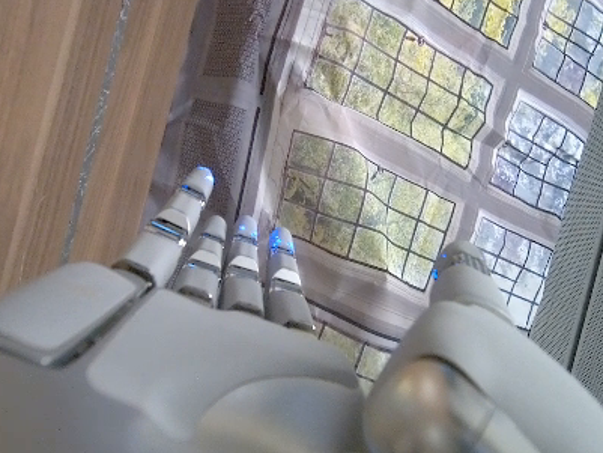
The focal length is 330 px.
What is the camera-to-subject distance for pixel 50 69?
8.40 inches

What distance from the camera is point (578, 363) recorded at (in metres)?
1.33

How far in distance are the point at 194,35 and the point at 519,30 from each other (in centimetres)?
60.4

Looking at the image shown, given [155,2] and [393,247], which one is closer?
[155,2]

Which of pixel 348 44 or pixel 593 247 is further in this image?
pixel 593 247

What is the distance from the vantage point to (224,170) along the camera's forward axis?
556mm

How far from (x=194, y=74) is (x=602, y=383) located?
1593mm

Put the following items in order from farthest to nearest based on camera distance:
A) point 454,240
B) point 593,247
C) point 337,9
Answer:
point 593,247, point 454,240, point 337,9

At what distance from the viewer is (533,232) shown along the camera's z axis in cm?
71.7

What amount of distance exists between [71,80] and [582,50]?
2.970 feet

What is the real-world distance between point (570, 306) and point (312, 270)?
1.35 meters

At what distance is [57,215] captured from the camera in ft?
0.87

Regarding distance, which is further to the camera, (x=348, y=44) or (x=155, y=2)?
(x=348, y=44)

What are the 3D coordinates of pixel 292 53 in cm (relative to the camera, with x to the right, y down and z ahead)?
(-1.7, -25.8, 54.6)

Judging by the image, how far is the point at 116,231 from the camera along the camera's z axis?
1.400 ft

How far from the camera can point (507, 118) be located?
2.229 ft

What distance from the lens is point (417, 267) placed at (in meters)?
0.63

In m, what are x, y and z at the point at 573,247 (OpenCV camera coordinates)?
(1.090, 0.081, 1.432)

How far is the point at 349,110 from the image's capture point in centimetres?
56.3

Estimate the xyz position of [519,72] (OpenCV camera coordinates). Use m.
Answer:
(0.414, -0.271, 0.678)

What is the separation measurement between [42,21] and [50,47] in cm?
1.6

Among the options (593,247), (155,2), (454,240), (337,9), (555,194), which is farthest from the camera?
(593,247)

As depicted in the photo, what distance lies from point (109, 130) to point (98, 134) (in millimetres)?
22
